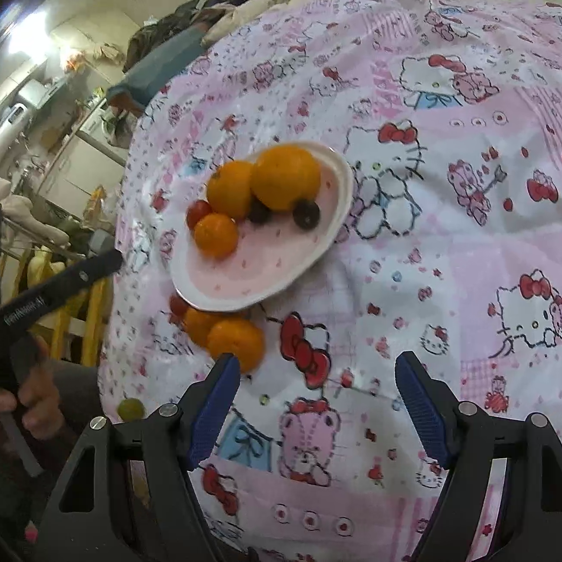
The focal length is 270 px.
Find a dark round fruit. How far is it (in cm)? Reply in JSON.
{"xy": [307, 213], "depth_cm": 21.5}
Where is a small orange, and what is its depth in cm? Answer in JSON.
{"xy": [285, 174], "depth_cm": 20.6}
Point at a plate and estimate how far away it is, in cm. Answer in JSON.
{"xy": [274, 252], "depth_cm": 23.6}
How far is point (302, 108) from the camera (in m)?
0.28
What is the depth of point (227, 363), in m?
0.10
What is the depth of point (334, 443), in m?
0.15
